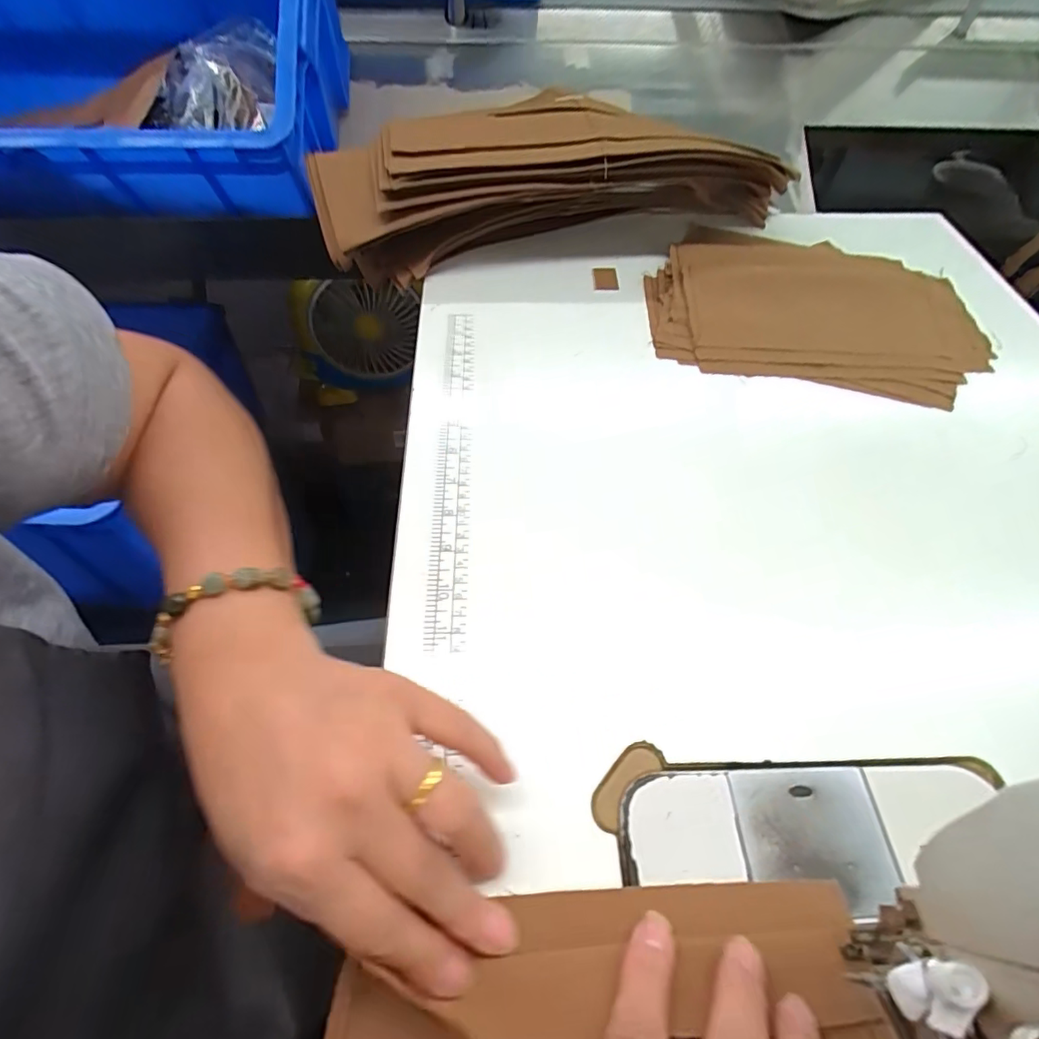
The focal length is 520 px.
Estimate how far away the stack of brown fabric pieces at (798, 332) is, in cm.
44.3
